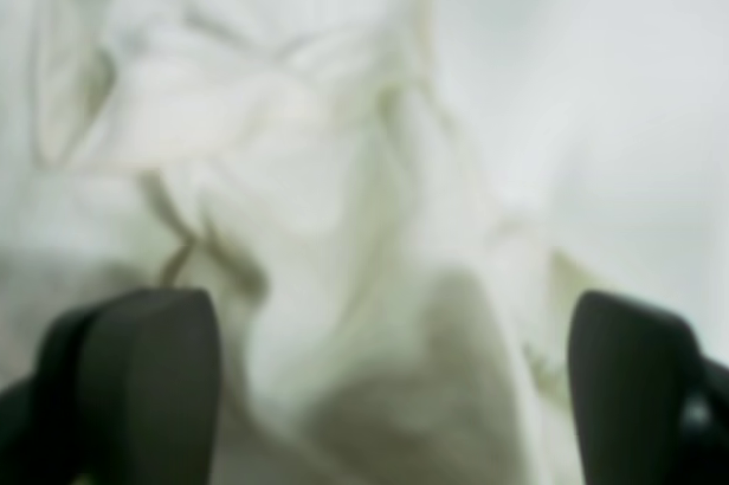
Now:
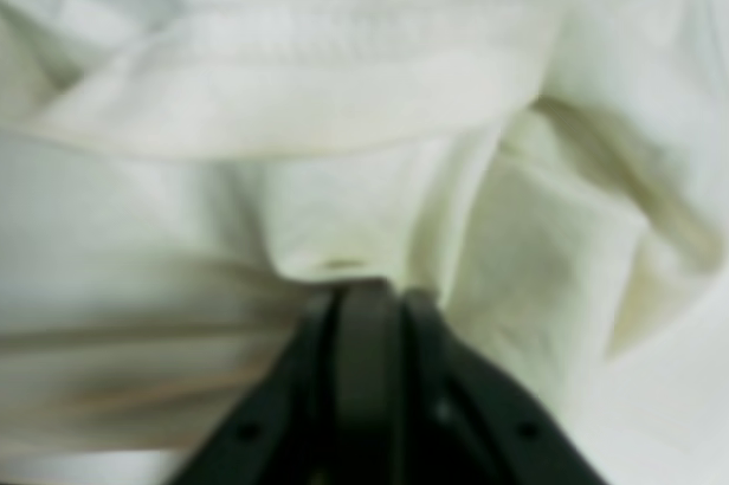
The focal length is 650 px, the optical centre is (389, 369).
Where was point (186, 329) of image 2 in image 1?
out of view
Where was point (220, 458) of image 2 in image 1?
on the gripper
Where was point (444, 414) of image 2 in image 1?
on the gripper
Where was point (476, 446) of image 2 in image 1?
on the gripper
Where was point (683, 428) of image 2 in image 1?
out of view
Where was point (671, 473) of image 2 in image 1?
out of view
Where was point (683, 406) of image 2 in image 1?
out of view
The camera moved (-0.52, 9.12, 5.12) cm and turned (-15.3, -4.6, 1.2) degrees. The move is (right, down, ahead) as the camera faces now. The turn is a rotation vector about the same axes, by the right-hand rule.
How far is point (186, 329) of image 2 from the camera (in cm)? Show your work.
Same point in image 1: out of view, so can't triangulate
Depth by eye ≈ 13.8 cm
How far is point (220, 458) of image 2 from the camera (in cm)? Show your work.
Same point in image 1: it moves with the camera, so can't triangulate
Depth by eye ≈ 8.0 cm
